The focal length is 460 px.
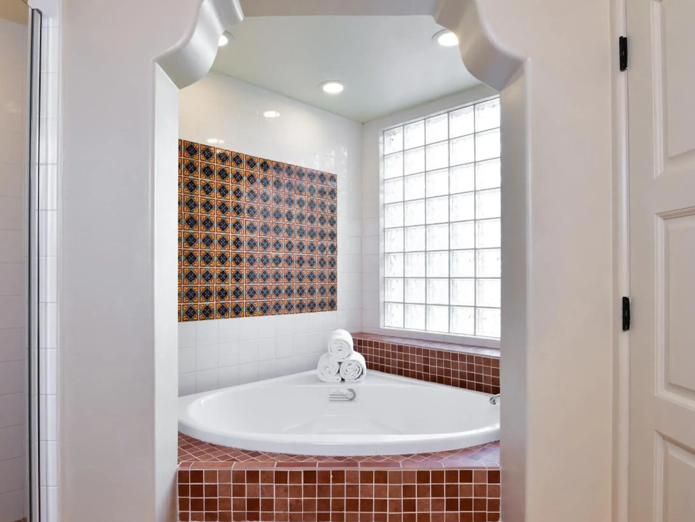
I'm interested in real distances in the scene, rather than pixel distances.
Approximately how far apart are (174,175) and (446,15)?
3.56 ft

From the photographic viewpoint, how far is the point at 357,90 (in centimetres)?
302

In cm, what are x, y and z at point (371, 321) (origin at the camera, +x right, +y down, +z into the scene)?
(18, 47, 357)

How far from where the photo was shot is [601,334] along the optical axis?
1.47 meters

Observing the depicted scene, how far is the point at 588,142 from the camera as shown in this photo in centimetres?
149

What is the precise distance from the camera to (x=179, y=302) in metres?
2.51

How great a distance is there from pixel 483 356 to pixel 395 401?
0.59 metres

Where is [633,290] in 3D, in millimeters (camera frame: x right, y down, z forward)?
(832, 87, 1390)

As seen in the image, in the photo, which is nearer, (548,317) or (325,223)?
(548,317)

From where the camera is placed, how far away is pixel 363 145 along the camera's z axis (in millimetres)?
3663

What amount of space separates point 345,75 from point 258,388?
1933 millimetres

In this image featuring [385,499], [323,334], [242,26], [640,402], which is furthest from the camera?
[323,334]

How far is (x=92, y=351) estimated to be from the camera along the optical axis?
4.65 ft

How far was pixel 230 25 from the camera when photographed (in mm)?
1645

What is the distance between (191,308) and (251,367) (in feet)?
1.83

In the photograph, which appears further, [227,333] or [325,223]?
[325,223]

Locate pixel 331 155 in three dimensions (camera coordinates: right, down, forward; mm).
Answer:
(-125, -773, 3425)

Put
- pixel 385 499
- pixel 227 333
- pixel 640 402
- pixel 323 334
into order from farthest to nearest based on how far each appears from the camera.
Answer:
pixel 323 334
pixel 227 333
pixel 385 499
pixel 640 402

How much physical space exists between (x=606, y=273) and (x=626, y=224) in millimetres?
156

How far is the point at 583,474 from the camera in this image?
4.79 feet

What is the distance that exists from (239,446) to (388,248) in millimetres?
2070

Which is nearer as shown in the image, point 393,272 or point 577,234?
point 577,234

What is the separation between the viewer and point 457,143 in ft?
10.3
